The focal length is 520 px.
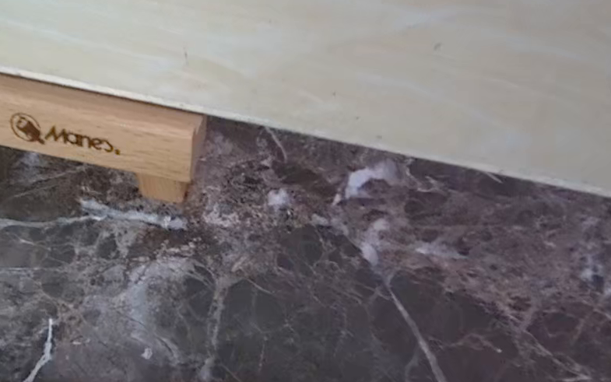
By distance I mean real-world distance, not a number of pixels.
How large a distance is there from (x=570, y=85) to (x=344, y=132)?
65 mm

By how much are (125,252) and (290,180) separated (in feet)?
0.251

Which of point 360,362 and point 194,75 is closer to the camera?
point 194,75

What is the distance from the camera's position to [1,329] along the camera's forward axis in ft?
0.626

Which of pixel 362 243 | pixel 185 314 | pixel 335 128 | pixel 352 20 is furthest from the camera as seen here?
pixel 362 243

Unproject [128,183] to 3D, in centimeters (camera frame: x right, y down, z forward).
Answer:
(-7.8, -0.3, 21.9)

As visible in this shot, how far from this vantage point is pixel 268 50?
0.163m

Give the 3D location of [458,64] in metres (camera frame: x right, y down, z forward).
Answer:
(0.043, -0.034, 0.164)

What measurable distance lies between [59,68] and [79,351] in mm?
101

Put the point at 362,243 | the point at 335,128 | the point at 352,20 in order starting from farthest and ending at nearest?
the point at 362,243
the point at 335,128
the point at 352,20

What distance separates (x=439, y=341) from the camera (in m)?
0.218

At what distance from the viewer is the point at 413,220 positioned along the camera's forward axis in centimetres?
23.3

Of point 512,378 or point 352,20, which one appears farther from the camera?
point 512,378

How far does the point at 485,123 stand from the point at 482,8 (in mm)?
35

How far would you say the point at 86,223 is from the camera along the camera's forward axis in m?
0.210

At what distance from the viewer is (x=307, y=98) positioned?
172mm

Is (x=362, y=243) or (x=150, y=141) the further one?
(x=362, y=243)

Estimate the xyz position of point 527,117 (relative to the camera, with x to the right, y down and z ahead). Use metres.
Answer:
(0.065, -0.020, 0.173)

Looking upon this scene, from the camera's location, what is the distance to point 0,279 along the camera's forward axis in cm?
19.7

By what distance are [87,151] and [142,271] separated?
6.0 centimetres

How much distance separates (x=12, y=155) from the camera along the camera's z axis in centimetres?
21.5

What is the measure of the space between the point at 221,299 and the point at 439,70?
0.113m

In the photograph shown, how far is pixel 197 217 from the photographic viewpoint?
21.9 centimetres
